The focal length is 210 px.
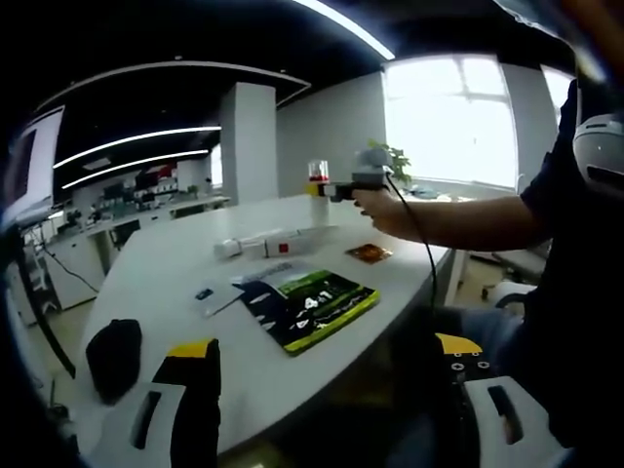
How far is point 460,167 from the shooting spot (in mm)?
1858

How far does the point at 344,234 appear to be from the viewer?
459mm

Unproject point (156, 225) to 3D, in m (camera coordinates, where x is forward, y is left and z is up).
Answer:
(0.782, 0.821, 0.098)

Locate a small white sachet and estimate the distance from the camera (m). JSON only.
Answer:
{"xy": [211, 295], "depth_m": 0.222}

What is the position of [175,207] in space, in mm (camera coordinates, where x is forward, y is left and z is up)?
(2176, 1900, 499)

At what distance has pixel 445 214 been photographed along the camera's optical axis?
279 mm

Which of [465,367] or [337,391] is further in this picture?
[337,391]

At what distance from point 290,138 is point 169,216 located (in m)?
2.579

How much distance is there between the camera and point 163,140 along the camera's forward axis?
11.469 feet

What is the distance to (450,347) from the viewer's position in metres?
0.079

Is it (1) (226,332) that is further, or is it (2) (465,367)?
(1) (226,332)

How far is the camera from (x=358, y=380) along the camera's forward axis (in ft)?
0.491

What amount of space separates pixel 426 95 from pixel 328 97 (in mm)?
1590

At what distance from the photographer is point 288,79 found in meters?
2.427

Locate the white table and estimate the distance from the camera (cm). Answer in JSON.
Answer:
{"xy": [176, 262], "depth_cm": 33.2}

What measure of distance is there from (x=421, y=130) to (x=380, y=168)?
237.6 centimetres

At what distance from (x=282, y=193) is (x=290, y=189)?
0.776 feet

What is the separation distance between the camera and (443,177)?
2.047 m

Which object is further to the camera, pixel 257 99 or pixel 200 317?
pixel 257 99

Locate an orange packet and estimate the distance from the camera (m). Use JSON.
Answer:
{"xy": [369, 254], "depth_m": 0.330}
